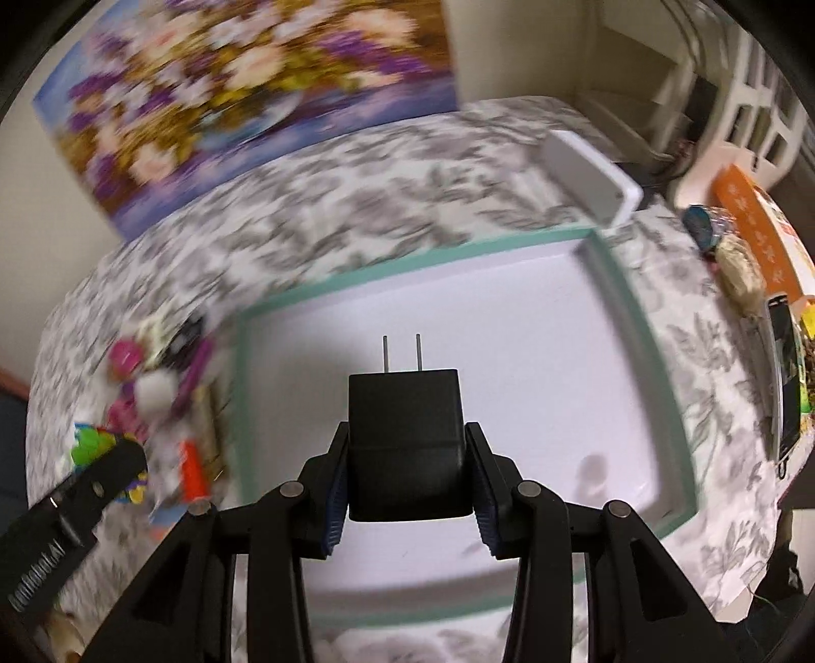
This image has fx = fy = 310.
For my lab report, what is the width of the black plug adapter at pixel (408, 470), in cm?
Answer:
3.8
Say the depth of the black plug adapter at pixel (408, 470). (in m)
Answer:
0.093
